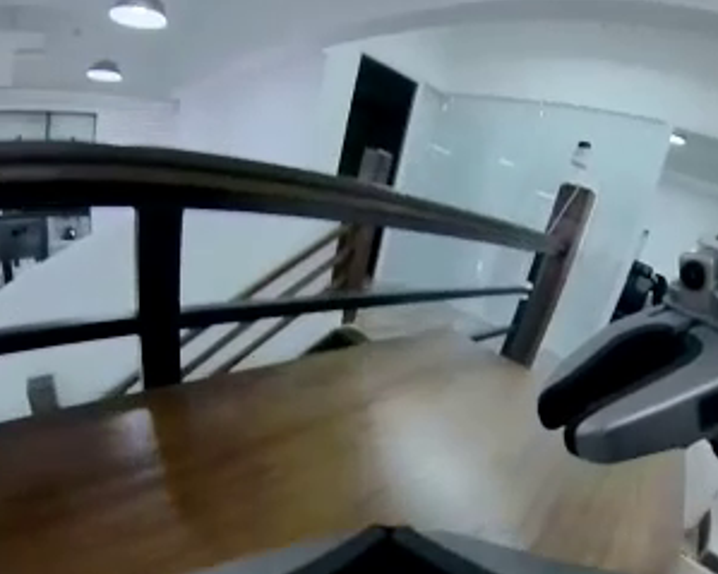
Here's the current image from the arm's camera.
Taking depth into account, the spot at pixel [258, 210] and the spot at pixel [224, 44] are 14.6 feet apart.
Behind the spot at pixel [258, 210], at a greater camera distance, sits the spot at pixel [445, 138], by 12.1 feet.
The distance from the camera to the spot at pixel [224, 44] comes out to 12.5 feet.
The spot at pixel [596, 226] appears at a camera distance of 10.0 feet.
The 3D distance between the spot at pixel [608, 238] and the spot at pixel [219, 507] comes to 12.0 feet.
The distance from the camera to the spot at pixel [491, 58] is 12.2 feet.
